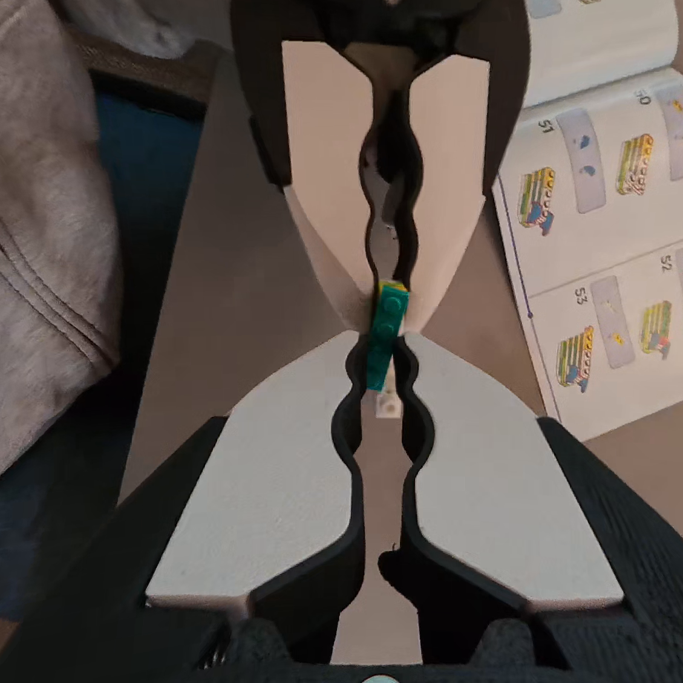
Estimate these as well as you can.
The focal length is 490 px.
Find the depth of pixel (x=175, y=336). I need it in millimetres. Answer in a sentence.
The z-distance from the camera to pixel (x=175, y=336) is 263 mm.

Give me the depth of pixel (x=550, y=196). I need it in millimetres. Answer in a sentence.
The distance between the lens and pixel (x=550, y=196) is 262 mm.

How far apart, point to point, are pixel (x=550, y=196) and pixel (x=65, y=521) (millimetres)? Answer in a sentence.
Pixel (x=550, y=196) and pixel (x=65, y=521) are 405 mm apart.

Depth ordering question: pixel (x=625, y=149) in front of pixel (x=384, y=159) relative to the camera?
no

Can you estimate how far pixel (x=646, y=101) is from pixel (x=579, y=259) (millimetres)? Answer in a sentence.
The real-world distance between pixel (x=579, y=259) and pixel (x=646, y=101) is approximately 89 mm.

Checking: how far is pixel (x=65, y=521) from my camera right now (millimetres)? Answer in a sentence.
The picture puts pixel (x=65, y=521) at a depth of 383 mm.

